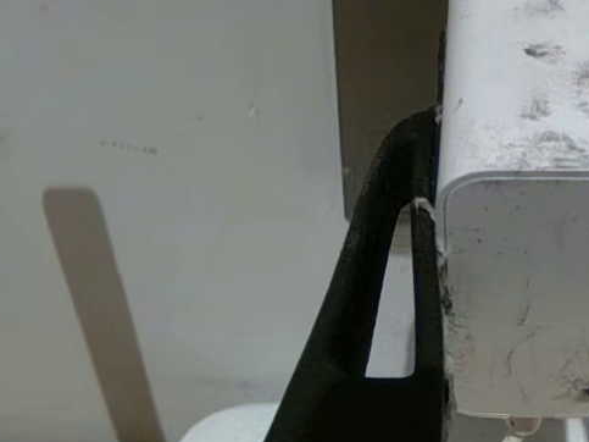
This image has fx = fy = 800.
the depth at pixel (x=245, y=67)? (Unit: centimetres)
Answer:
That's 16.7 cm.
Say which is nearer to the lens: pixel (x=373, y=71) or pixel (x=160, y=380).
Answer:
Pixel (x=373, y=71) is the nearer one.
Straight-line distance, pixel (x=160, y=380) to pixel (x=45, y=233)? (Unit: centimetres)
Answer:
Estimated: 4.9 cm.
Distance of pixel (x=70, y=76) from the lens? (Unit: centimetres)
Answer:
Approximately 17.6 cm.
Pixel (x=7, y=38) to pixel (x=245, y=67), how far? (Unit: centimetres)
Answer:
The distance is about 4.8 cm.
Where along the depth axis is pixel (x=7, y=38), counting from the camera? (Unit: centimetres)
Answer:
Approximately 17.4 cm.
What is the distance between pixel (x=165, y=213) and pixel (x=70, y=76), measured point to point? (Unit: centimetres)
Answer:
Estimated: 3.6 cm.
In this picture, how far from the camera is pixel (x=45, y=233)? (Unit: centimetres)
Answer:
Somewhere near 20.0 cm.
